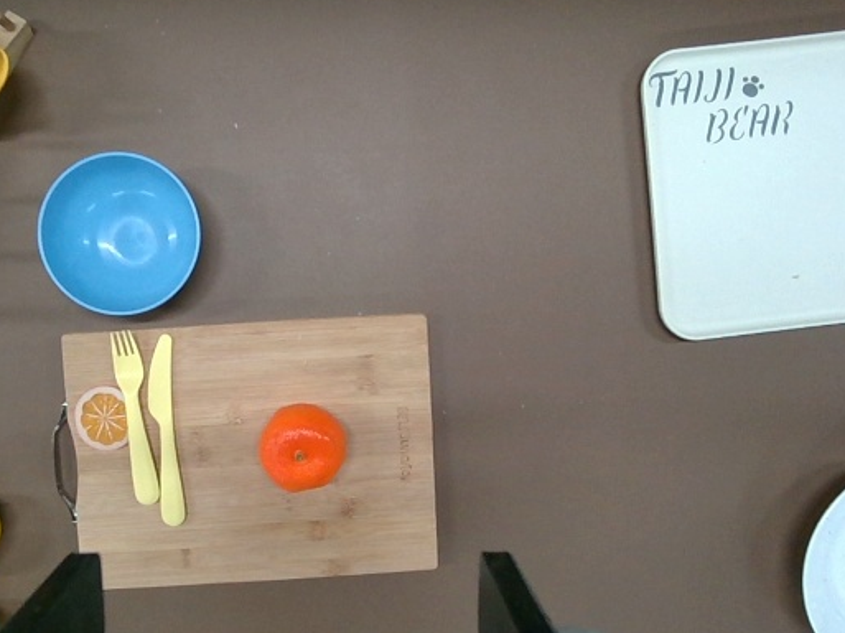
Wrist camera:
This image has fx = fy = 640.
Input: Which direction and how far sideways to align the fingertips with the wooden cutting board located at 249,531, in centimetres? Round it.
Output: The lateral shift required before the jaws line up with the wooden cutting board located at 249,531 is 7cm left.
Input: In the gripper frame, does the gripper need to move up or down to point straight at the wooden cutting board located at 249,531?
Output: For pointing at the wooden cutting board located at 249,531, the required vertical shift in gripper coordinates is down.
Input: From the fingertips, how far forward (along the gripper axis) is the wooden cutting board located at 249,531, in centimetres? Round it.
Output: The axial distance from the jaws to the wooden cutting board located at 249,531 is 41cm.
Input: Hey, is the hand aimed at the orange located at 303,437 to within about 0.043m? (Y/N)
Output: N
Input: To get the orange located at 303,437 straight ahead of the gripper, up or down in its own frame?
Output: In gripper coordinates, pointing straight at the orange located at 303,437 requires the gripper to move down.
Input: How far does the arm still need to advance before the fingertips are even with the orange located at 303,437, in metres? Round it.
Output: The remaining forward travel before the fingers are even with the orange located at 303,437 is 0.35m.
